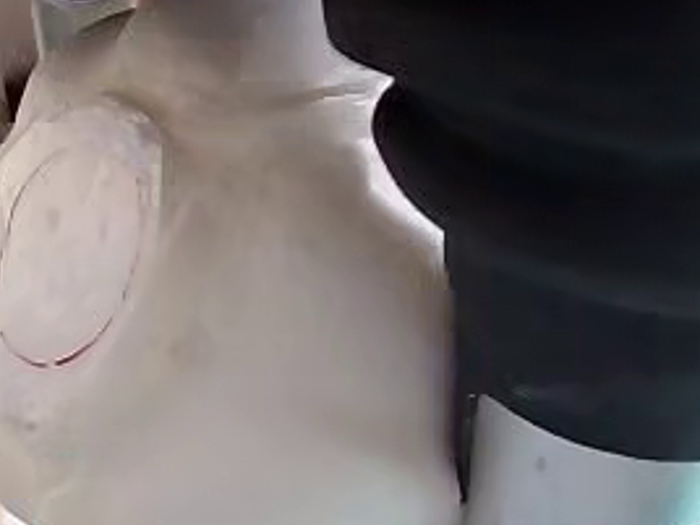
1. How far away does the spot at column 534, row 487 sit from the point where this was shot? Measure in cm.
Its depth is about 8.4 cm.
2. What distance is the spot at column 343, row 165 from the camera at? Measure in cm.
That's 9.2 cm.
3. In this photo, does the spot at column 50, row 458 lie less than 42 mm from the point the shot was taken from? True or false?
False.
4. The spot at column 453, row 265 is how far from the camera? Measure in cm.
The spot at column 453, row 265 sits about 7.7 cm away.
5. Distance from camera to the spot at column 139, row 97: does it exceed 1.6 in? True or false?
True.
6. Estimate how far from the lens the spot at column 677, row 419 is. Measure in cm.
I'd estimate 7.5 cm.
